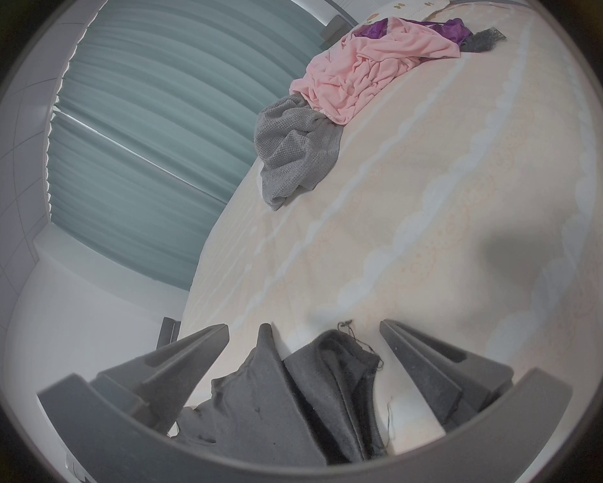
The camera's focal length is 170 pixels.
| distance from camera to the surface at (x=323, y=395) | 7.1 cm |
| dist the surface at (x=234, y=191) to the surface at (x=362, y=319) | 159.2 cm |
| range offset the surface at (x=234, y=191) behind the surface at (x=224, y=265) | 103.8 cm |
